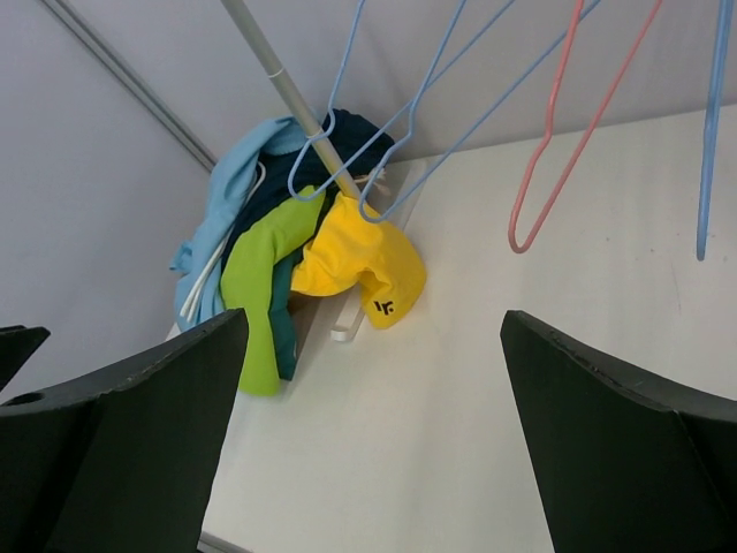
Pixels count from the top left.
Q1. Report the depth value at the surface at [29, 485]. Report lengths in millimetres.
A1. 61mm

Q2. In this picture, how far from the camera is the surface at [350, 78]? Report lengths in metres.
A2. 0.750m

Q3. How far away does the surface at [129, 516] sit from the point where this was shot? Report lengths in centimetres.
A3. 8.4cm

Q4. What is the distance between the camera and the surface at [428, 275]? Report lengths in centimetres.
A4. 70.7cm

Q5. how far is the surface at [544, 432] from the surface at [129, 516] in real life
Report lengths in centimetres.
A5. 9.7cm

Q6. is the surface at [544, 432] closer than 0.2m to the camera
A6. yes

